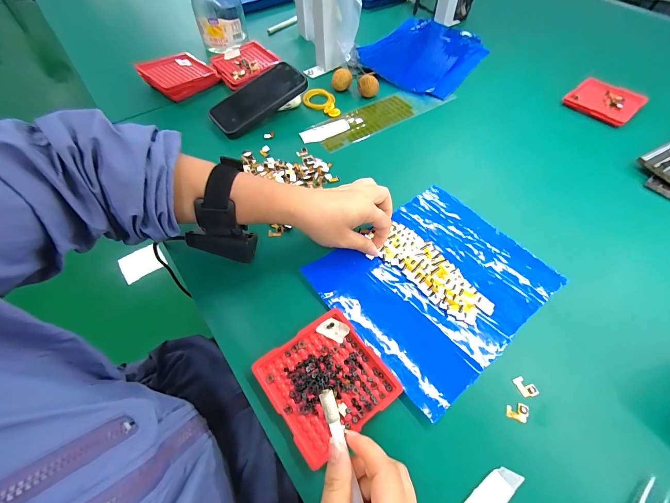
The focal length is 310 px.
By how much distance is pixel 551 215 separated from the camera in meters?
0.424

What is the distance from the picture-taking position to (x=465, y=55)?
2.058ft

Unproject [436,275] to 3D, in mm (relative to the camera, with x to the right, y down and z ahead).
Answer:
(114, 27, 347)

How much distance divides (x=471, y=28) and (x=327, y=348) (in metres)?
0.783

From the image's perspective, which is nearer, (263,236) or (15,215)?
(15,215)

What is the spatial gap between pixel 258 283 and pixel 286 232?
0.076 m

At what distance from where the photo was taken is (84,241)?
28.5 cm

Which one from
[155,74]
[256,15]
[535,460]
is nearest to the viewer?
[535,460]

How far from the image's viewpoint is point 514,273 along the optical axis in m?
0.350

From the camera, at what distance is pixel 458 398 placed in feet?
0.918

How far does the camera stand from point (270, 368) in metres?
0.291

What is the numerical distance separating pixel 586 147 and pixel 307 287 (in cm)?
48.5

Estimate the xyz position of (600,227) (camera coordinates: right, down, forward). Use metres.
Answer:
(0.348, -0.031, 0.408)

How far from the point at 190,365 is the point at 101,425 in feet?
0.487

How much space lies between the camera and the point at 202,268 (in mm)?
361

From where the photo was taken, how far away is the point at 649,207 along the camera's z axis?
411 millimetres

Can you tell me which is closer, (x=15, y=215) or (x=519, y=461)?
(x=15, y=215)

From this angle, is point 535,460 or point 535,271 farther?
point 535,271

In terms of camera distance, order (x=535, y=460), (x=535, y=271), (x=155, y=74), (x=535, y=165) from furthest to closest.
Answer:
(x=155, y=74) → (x=535, y=165) → (x=535, y=271) → (x=535, y=460)

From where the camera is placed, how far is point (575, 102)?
534 millimetres

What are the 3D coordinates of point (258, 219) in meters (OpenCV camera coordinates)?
(-0.075, -0.031, 0.305)

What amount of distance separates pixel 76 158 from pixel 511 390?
0.413 m

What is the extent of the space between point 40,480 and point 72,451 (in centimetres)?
1.9
